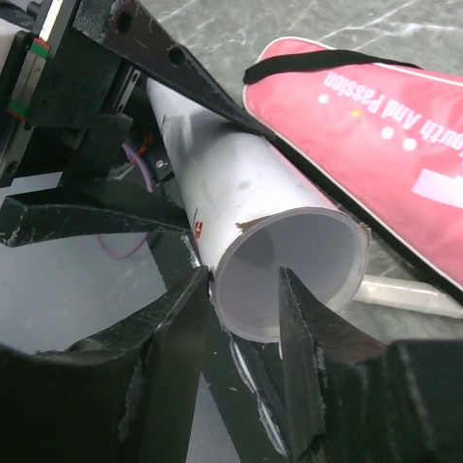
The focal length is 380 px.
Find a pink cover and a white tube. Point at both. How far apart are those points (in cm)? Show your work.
Pink cover: pixel (447, 156), depth ~ 32.8 cm
White tube: pixel (415, 296), depth ~ 32.4 cm
Gap in the image plane ~ 12.5 cm
Depth gap = 32.8 - 32.4 = 0.4 cm
Straight-line distance = sqrt(gap in the image plane**2 + depth gap**2) = sqrt(12.5**2 + 0.4**2) = 12.5 cm
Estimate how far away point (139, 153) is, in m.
0.503
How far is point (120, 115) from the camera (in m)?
0.215
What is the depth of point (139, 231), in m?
0.209
